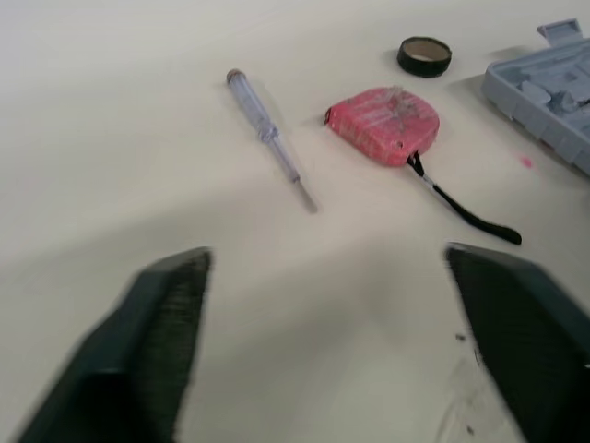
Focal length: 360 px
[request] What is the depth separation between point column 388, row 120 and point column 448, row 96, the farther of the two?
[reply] approx. 0.034m
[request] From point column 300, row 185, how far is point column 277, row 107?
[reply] approx. 0.060m
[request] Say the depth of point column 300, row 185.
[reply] approx. 0.186m
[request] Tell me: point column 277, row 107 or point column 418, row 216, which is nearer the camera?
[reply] point column 418, row 216
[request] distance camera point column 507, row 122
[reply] approx. 0.234m
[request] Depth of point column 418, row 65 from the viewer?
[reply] approx. 0.252m
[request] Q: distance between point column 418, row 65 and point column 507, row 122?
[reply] approx. 0.070m
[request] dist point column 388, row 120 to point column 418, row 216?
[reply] approx. 0.062m
